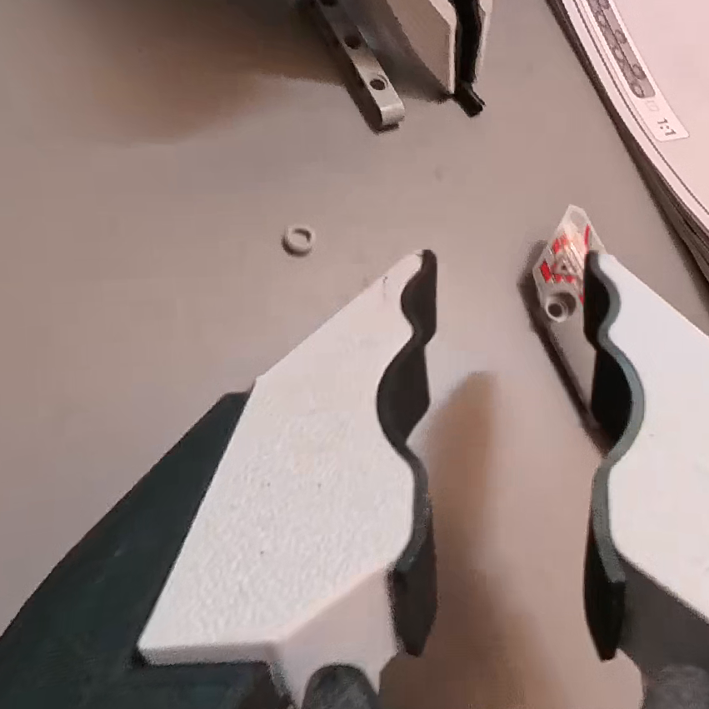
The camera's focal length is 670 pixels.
What's the distance between the point at (262, 106) and the point at (495, 62) (cm)? Answer in a sentence. I'd say 8.3 cm.
please estimate depth for the point at (601, 491)
I need it in cm. Tell me briefly. Approximately 7.4 cm.
If I'm looking through this camera, how far away is the point at (82, 621) (cm)? Answer in a sentence. I'd say 7.4 cm.
Which is the more faraway one, the point at (279, 317) or the point at (495, 62)? Answer in a sentence. That's the point at (495, 62).
